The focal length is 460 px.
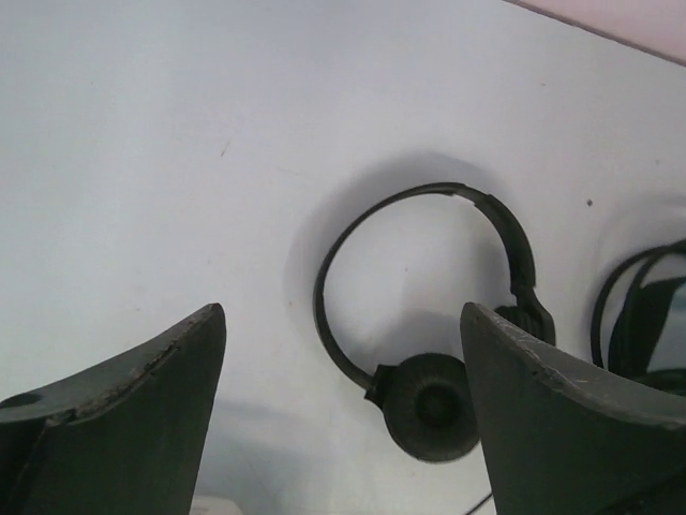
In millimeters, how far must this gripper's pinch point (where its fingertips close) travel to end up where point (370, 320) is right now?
180

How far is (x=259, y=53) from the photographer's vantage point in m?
0.322

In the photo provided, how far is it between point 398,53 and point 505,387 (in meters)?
0.294

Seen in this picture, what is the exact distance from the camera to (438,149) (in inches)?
13.41

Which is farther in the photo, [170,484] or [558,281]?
[558,281]

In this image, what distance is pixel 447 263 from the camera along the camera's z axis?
0.338m

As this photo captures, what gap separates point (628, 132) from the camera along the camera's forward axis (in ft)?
1.208

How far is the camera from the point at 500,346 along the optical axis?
11.0cm

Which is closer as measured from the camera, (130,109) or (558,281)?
(130,109)

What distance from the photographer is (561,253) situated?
354 mm

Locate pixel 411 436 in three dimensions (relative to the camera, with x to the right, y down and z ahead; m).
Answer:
(0.043, 0.113, 0.289)

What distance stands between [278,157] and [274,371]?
0.147 m

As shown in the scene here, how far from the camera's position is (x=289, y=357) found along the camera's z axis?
1.038ft

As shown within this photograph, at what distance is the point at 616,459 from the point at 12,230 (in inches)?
13.38

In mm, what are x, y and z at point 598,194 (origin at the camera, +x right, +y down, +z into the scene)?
(204, -50, 362)

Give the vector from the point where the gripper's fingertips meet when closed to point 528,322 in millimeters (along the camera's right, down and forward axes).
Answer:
(118, 23, 142)

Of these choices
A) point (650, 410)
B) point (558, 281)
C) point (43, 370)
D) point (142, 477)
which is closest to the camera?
point (650, 410)

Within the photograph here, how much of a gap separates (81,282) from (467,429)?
0.263 m

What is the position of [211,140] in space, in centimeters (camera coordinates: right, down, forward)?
(-8.9, -8.0, 31.4)

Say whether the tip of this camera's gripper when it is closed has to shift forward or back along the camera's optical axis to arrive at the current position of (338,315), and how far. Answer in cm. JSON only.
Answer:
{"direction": "forward", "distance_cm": 17.4}

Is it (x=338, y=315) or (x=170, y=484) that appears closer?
(x=170, y=484)

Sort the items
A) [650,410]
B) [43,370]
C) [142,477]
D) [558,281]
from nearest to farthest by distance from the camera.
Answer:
1. [650,410]
2. [142,477]
3. [43,370]
4. [558,281]

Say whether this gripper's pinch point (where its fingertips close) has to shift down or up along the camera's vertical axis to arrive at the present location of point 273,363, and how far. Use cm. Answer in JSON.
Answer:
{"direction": "down", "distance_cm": 5.4}

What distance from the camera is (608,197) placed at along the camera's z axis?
0.363m

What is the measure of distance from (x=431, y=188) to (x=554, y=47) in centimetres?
16.4

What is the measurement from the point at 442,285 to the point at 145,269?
0.205 metres

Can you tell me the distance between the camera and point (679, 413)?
0.064 meters
